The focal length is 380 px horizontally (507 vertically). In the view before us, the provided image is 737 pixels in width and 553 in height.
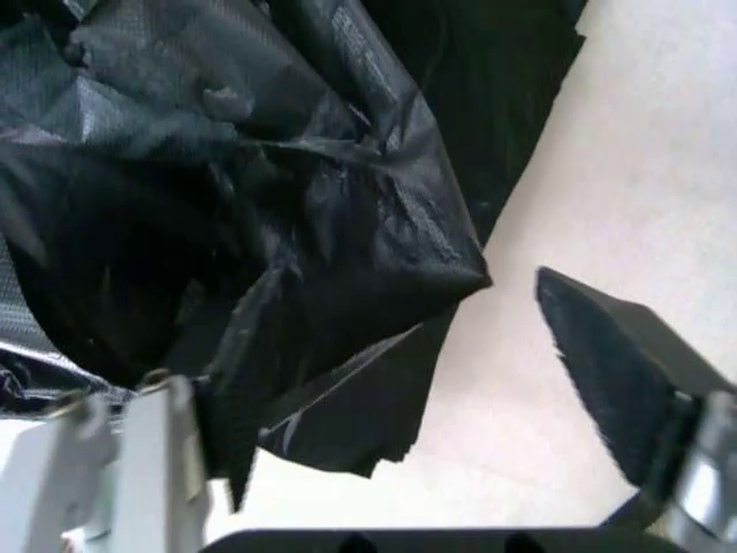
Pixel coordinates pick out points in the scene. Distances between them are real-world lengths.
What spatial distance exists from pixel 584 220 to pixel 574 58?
97 mm

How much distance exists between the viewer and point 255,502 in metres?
0.493

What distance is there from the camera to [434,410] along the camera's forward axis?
397 mm

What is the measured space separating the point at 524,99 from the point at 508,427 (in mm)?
281

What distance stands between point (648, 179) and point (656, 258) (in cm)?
6.2

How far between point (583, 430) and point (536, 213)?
0.762ft

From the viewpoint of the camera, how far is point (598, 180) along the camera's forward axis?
27.0 centimetres

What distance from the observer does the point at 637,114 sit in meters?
0.247

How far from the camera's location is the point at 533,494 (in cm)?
47.2

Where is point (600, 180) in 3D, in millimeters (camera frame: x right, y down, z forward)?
(171, -54, 270)

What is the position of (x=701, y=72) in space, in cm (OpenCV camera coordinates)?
(21.3, -9.8, 23.4)

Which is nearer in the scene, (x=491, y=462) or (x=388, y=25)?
(x=388, y=25)

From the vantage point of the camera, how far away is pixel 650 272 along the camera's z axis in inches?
12.12

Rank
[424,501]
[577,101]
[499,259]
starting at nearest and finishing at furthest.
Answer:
[577,101]
[499,259]
[424,501]

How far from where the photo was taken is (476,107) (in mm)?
225

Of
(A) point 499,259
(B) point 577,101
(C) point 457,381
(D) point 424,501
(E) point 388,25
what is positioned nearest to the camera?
(E) point 388,25

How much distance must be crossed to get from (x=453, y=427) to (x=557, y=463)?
142 mm

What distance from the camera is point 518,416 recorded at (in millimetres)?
398

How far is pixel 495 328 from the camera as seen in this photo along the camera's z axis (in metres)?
0.341

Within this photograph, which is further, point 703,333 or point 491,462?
point 491,462

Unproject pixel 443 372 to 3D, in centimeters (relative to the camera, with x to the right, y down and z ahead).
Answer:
(7.7, 7.0, 36.9)

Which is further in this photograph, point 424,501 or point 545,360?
point 424,501

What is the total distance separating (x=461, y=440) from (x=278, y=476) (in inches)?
8.88
